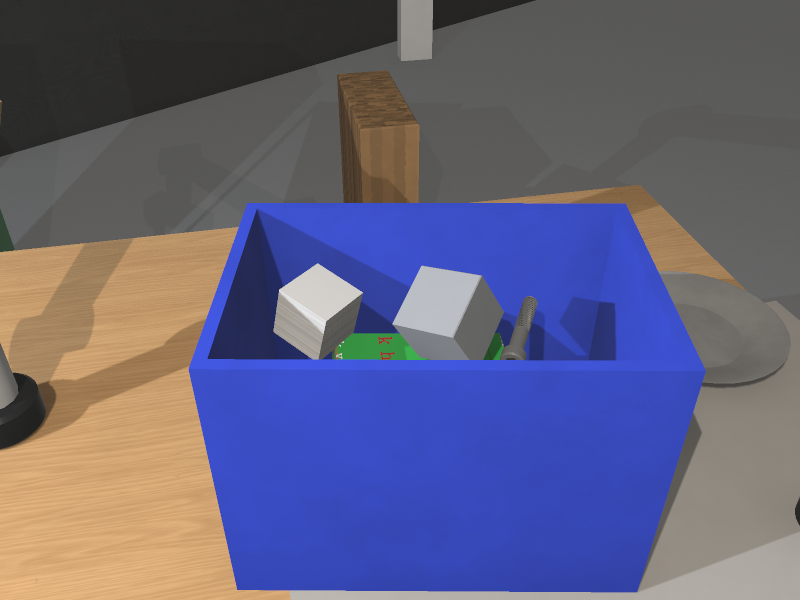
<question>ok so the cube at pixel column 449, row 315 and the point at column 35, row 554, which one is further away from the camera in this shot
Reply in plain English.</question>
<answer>The more distant is the point at column 35, row 554.</answer>
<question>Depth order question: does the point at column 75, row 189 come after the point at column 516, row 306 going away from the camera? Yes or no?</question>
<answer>yes</answer>
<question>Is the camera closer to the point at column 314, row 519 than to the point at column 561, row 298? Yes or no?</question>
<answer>yes</answer>
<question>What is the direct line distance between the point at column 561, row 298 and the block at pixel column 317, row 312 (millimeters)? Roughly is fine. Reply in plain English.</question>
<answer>Somewhere around 229 mm.</answer>
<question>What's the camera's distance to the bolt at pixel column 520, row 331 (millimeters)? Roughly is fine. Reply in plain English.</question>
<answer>Roughly 572 mm from the viewpoint.</answer>
